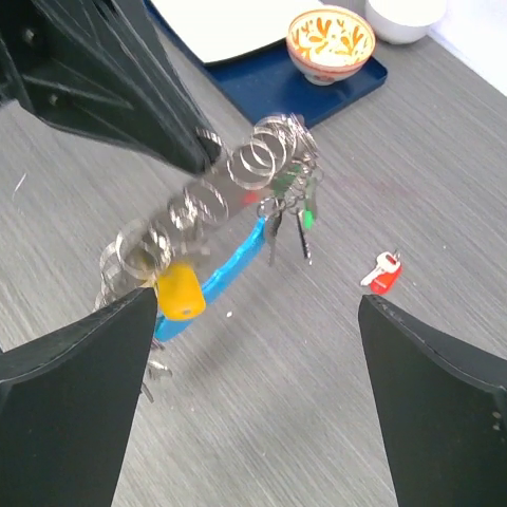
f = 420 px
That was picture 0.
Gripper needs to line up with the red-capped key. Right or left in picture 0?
Right
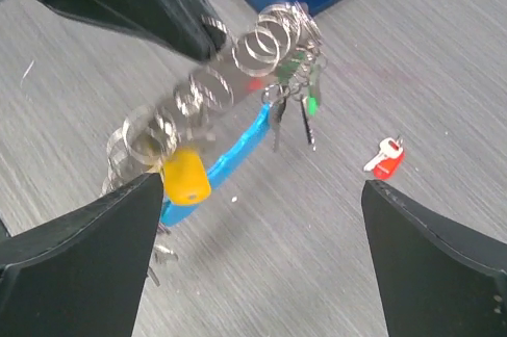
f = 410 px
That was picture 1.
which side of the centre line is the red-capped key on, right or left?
Right
